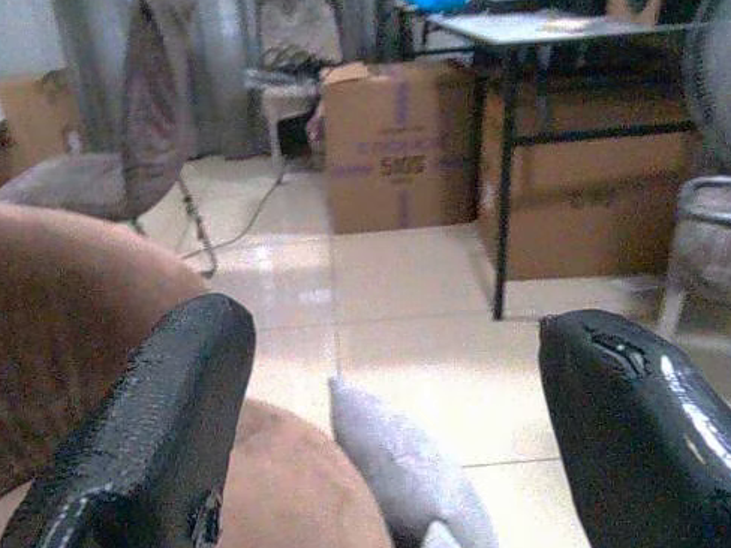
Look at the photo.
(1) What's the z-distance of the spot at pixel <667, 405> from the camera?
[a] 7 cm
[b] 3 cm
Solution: a
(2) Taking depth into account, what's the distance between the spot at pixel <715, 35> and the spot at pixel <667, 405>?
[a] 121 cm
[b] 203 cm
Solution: a
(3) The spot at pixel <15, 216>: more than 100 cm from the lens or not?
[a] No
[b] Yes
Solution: a
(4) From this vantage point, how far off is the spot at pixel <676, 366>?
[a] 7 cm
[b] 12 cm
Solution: a
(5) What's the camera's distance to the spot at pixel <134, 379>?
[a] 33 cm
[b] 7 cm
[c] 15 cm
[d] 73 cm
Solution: b
